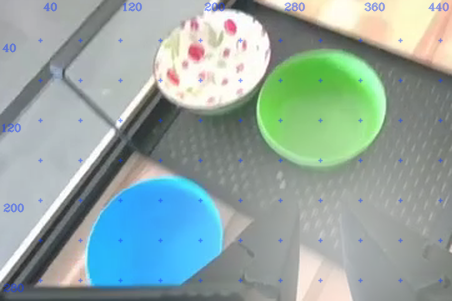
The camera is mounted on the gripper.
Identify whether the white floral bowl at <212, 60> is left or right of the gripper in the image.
left
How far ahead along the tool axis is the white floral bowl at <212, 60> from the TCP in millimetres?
352
